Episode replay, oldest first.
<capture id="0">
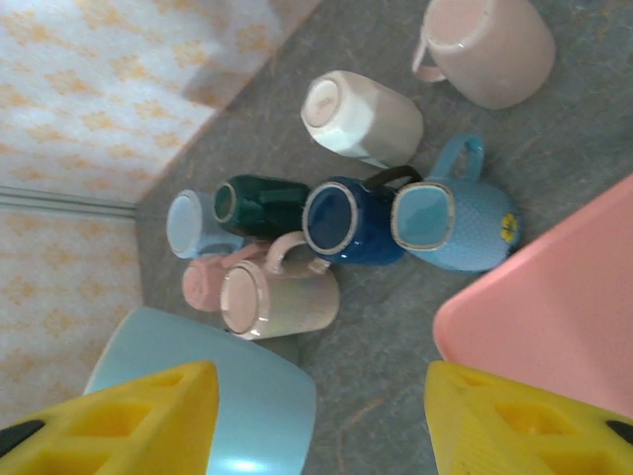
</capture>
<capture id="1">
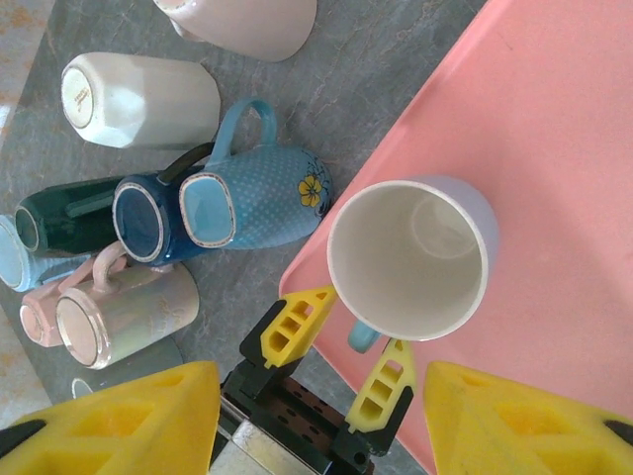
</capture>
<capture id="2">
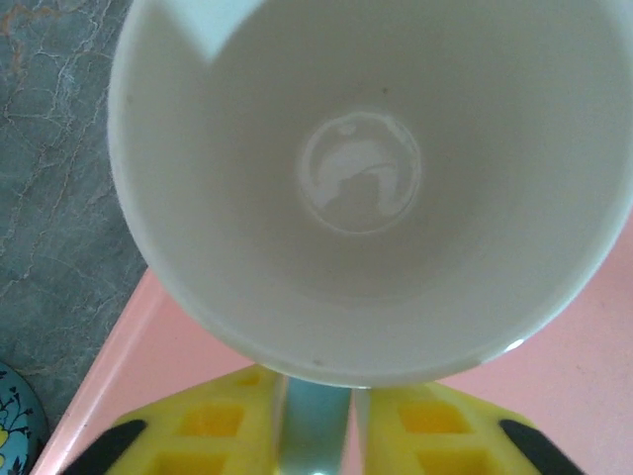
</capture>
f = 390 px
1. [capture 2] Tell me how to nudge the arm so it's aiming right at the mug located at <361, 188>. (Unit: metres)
right: 0.014, then up: 0.028
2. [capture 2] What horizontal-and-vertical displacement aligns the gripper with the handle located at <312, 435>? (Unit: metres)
left: 0.002, then down: 0.001
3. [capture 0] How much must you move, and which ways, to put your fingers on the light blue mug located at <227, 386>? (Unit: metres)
left: 0.044, then down: 0.071, then forward: 0.063
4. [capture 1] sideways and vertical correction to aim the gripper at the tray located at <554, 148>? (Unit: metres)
right: 0.144, then up: 0.016
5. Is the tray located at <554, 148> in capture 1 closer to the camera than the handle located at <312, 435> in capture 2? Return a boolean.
false
